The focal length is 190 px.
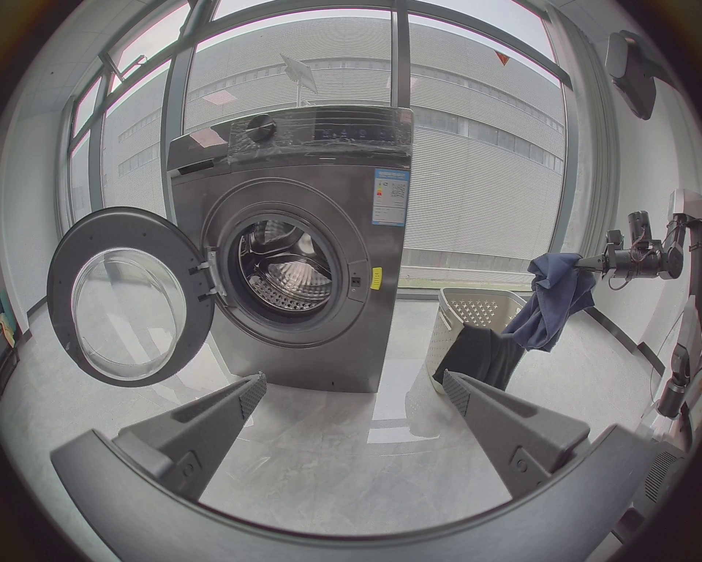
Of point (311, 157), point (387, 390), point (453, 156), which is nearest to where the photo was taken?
point (311, 157)

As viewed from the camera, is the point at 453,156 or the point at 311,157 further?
the point at 453,156

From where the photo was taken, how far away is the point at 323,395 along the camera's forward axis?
63.7 centimetres

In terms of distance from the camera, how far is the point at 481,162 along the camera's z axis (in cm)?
93.8

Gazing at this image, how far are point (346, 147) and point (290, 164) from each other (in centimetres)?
11.3

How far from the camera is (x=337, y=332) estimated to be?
509 millimetres

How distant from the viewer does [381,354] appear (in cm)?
54.0

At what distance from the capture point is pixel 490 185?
1.000 metres

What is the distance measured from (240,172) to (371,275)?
364 mm

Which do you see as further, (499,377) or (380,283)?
(499,377)

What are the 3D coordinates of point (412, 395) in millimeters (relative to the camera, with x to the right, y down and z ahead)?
(234, 434, 637)

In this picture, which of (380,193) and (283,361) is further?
(283,361)

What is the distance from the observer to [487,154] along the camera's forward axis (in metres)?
0.910

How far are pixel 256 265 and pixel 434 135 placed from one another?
3.908 ft

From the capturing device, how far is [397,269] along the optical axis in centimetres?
41.9

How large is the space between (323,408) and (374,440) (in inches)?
8.10

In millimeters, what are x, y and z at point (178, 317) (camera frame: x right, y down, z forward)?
(-433, 91, 374)

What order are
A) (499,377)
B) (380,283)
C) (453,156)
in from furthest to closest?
1. (453,156)
2. (499,377)
3. (380,283)

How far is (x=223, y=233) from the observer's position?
1.325 feet

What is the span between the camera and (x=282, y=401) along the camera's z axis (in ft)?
1.959

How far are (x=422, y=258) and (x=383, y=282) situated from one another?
0.919 metres

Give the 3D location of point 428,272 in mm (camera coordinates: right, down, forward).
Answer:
(547, -57, 1285)

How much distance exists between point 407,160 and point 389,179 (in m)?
0.050
